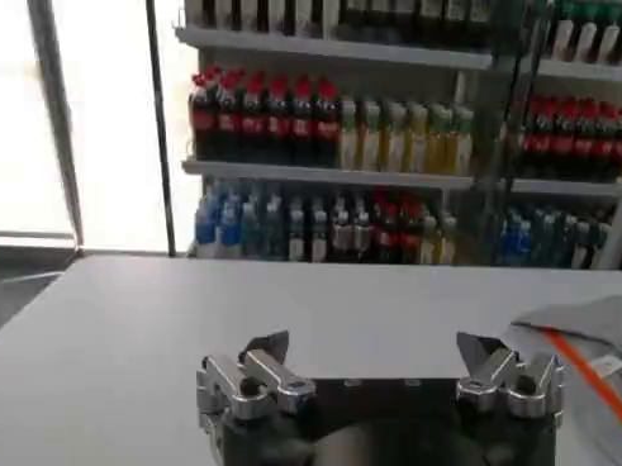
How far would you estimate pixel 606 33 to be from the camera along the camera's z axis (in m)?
1.165

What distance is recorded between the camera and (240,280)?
522 mm

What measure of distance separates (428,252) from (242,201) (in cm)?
64.6

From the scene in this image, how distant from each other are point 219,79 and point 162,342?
1.028 m

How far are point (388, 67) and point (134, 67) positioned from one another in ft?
3.443

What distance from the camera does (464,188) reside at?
1287 mm

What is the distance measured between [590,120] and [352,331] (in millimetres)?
1255

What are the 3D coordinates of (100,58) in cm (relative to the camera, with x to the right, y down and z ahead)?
(-85.3, -71.1, 179.1)

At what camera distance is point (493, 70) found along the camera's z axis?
1170 millimetres

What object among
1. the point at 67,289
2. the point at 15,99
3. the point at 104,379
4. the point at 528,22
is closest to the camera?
the point at 104,379

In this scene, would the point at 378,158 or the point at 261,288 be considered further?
the point at 378,158

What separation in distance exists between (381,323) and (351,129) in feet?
2.954

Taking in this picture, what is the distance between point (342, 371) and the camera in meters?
0.379

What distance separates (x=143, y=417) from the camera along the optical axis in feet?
1.077

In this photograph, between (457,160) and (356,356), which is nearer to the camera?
(356,356)

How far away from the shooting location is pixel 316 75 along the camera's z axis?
147.8 cm

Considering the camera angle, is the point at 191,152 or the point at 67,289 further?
the point at 191,152

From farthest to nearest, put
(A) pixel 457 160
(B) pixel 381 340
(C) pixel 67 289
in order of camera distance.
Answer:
(A) pixel 457 160 → (C) pixel 67 289 → (B) pixel 381 340

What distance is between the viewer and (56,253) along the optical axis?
2136mm

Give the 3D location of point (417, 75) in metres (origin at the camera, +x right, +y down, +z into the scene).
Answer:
(0.393, -0.581, 1.515)

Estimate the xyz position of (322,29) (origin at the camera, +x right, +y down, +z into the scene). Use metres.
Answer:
(0.034, -0.570, 1.177)

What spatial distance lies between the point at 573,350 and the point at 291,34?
42.85 inches

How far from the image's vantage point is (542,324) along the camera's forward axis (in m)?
0.448
